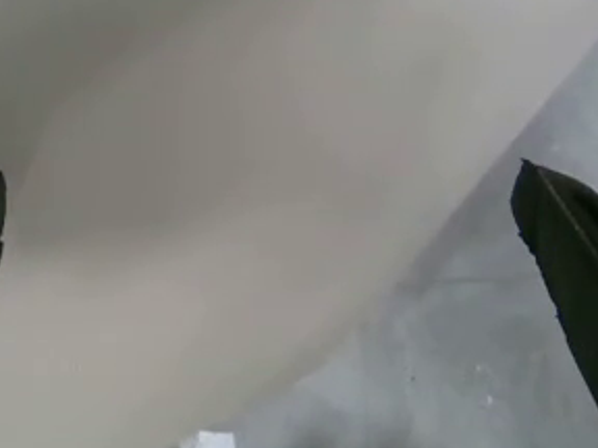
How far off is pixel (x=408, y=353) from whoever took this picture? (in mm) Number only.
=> 688
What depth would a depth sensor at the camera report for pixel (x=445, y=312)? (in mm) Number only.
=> 674
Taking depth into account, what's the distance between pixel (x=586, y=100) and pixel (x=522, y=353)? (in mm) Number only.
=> 230
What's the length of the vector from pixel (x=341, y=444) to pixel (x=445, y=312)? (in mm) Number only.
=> 176
